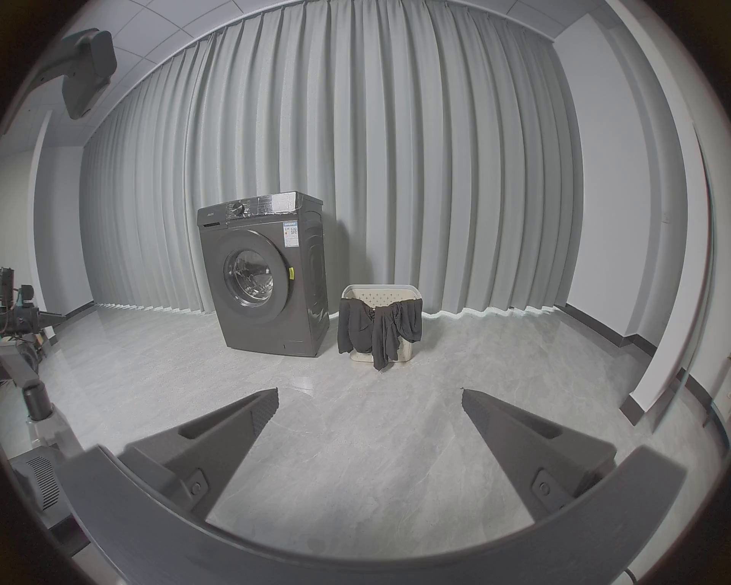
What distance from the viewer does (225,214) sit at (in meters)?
0.781

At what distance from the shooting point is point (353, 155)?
1.133m

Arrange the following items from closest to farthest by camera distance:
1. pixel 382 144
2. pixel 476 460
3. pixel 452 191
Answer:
pixel 476 460, pixel 382 144, pixel 452 191

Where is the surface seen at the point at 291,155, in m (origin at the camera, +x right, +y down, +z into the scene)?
(-0.499, -0.912, 1.117)

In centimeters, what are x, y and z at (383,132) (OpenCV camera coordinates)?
(11.3, -103.9, 107.0)

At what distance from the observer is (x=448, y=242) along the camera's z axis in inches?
53.19

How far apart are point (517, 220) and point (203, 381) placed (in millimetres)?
2262

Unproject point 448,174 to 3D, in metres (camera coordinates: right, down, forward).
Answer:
(0.566, -0.806, 1.171)

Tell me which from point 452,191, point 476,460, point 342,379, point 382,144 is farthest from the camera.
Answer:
point 452,191

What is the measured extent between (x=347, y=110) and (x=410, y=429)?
176.4 cm

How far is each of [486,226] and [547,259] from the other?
0.703 meters

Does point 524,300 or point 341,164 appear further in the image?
point 524,300

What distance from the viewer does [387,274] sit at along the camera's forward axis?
139.1 centimetres

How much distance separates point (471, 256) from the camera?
1368 millimetres

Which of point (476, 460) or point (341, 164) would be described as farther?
point (341, 164)

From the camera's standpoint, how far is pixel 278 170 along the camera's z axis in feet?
3.986

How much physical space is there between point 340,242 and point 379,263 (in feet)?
1.023

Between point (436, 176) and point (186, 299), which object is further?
point (186, 299)

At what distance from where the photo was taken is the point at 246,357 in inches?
39.86

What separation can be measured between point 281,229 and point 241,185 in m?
0.830

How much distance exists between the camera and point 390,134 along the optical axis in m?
1.079

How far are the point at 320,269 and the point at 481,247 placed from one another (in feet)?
3.838

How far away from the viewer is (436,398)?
2.458 feet
